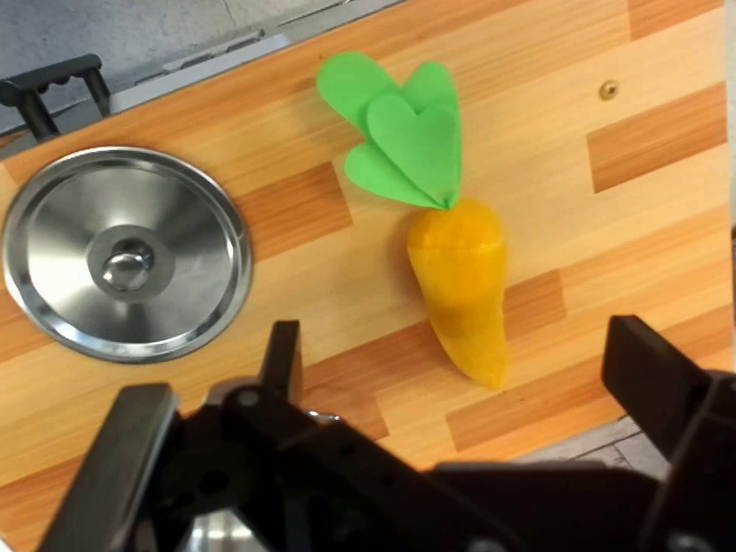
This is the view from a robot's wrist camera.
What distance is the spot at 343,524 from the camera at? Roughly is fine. Approx. 0.09 m.
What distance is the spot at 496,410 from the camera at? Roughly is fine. Approx. 0.31 m.
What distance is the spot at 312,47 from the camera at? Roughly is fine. Approx. 0.22 m.
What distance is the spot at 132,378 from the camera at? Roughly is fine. Approx. 0.26 m.
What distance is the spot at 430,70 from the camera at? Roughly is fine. Approx. 0.19 m.
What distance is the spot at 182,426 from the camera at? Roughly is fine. Approx. 0.11 m.
